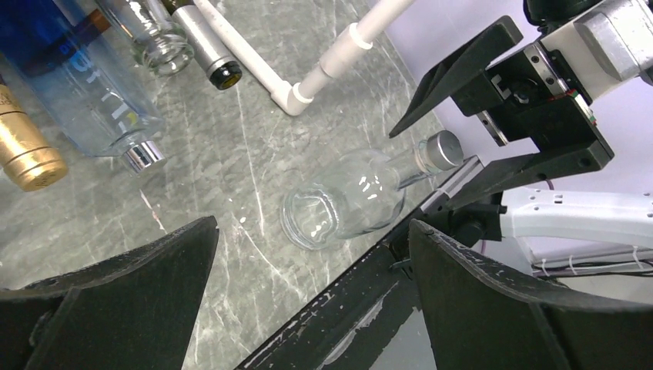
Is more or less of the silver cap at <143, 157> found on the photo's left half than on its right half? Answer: more
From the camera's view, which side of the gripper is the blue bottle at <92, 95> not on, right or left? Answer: right
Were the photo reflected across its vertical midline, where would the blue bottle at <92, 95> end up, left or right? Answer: right
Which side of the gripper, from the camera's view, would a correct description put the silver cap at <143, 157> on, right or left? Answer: left
